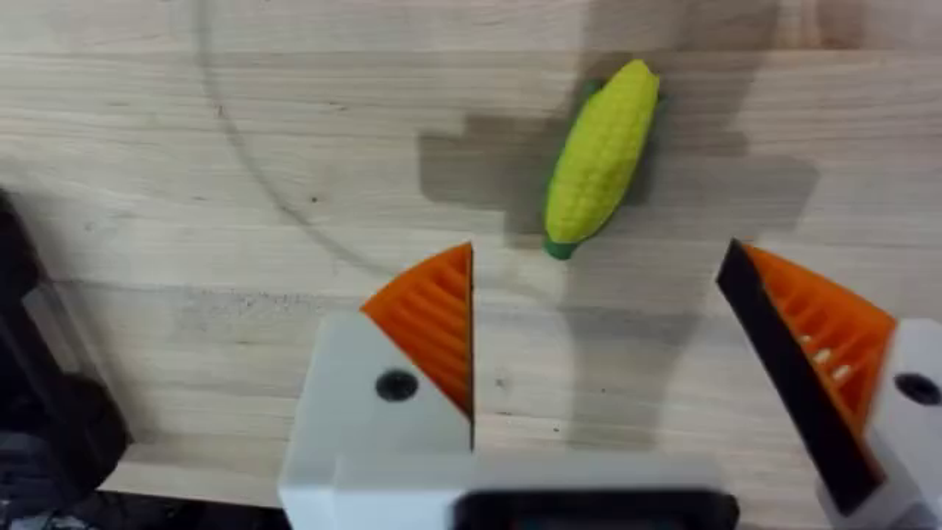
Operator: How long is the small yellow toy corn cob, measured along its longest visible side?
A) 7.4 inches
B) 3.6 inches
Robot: B)
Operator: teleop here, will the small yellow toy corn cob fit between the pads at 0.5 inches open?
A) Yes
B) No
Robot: B)
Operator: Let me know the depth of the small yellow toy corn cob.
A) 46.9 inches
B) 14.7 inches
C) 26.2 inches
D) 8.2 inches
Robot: D)
